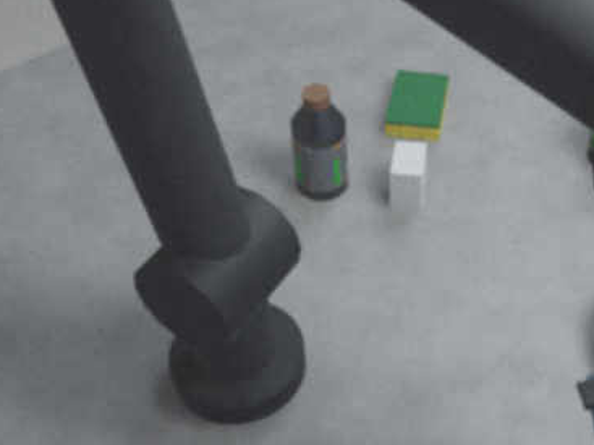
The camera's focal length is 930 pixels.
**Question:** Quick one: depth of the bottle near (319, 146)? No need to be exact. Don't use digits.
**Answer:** one hundred centimetres

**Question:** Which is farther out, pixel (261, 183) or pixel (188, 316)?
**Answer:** pixel (261, 183)

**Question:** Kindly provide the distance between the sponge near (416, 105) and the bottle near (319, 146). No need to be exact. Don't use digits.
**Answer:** eighteen centimetres

